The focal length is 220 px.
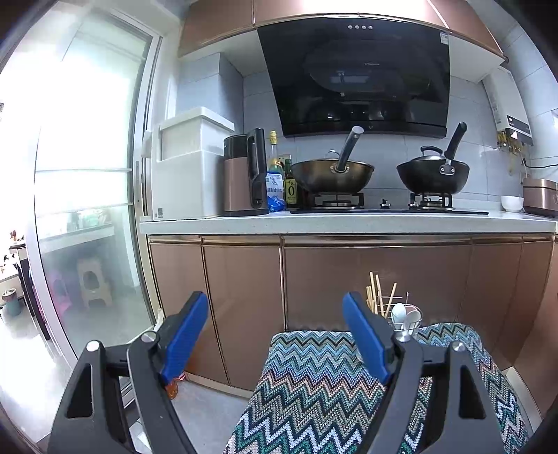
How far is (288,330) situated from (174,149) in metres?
0.707

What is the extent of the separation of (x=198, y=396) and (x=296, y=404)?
2.412 ft

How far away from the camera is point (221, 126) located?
27.55 inches

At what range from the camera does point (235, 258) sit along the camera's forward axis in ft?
2.031

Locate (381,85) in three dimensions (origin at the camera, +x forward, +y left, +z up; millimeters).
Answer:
(621, -419, 597)

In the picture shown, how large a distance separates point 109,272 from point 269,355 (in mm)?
804

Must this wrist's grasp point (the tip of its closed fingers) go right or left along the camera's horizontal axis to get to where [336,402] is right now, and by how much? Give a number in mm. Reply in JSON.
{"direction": "right", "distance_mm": 120}

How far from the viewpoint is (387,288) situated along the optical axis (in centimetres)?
51.5

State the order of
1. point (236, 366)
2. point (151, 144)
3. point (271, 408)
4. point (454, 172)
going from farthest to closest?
point (236, 366), point (151, 144), point (454, 172), point (271, 408)

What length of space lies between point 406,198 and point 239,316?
0.966 metres

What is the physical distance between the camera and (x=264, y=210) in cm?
66.0

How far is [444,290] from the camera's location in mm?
466

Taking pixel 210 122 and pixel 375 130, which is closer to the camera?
pixel 210 122

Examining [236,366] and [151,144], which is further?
[236,366]

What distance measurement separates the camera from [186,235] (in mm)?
658

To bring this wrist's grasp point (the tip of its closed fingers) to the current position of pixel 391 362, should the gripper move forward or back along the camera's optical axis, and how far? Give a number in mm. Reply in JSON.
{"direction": "back", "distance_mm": 67}

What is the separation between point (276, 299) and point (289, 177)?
61.9cm

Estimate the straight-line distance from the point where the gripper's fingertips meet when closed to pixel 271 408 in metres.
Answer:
0.357

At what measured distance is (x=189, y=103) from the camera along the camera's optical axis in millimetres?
843

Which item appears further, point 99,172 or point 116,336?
point 116,336

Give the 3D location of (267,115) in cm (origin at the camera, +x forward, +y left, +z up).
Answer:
(107.6, 5.1, 67.4)

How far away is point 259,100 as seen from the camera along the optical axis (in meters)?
1.068

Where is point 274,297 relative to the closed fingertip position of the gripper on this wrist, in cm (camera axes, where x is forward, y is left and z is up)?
(47.8, 0.5, -14.7)

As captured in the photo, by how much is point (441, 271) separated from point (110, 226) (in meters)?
1.255

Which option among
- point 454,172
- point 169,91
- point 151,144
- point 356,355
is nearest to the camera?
point 356,355

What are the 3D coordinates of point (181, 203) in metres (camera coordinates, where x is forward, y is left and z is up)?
(0.642, 0.307, 0.104)

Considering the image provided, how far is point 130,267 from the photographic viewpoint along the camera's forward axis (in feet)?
2.876
